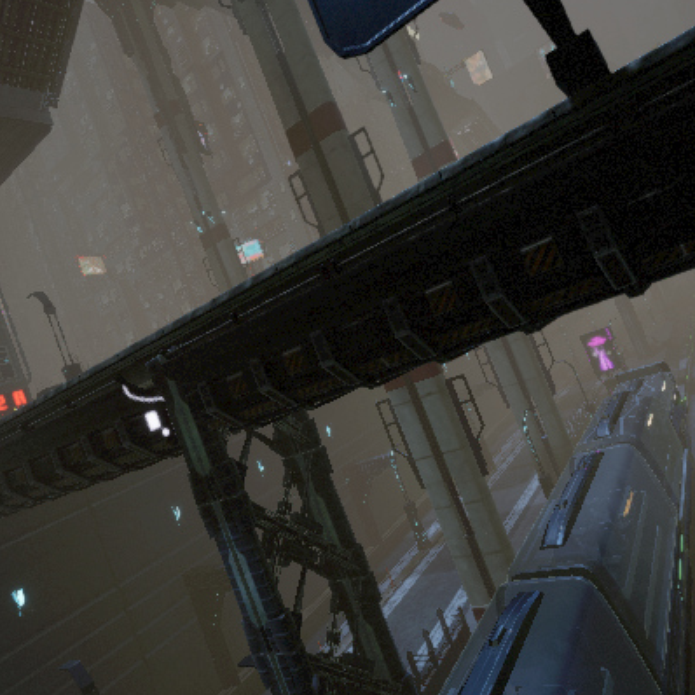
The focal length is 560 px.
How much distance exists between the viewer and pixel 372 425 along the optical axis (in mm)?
38445

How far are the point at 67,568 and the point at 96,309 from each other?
2499 inches

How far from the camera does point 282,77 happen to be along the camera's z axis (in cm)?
1966

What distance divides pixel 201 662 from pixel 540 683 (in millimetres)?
16665

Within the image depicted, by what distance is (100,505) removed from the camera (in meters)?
22.0

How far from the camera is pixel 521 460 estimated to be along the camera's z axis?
1526 inches

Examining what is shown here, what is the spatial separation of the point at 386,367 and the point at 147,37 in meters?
38.3

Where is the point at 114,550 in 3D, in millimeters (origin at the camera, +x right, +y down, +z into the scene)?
(-8962, 7796, 22127)

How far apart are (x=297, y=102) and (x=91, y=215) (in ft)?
212

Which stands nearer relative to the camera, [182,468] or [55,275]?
[182,468]

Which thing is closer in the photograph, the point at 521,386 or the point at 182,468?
the point at 182,468

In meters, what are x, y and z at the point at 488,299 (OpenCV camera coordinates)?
(1.71, -0.59, 6.71)

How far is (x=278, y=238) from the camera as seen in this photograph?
58.6m

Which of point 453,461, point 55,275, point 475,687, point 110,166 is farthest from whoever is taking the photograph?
point 55,275

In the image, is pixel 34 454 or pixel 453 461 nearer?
pixel 34 454

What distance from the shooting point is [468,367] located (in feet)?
177

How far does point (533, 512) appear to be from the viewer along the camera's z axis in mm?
28858

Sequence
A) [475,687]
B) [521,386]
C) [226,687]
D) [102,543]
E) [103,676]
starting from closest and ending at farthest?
[475,687]
[103,676]
[102,543]
[226,687]
[521,386]

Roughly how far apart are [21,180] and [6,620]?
249 ft

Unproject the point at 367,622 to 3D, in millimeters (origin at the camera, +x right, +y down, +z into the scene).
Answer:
(467, 6107, 12733)

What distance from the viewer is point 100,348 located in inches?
3076

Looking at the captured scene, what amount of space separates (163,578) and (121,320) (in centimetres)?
5597

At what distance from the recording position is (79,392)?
482 inches
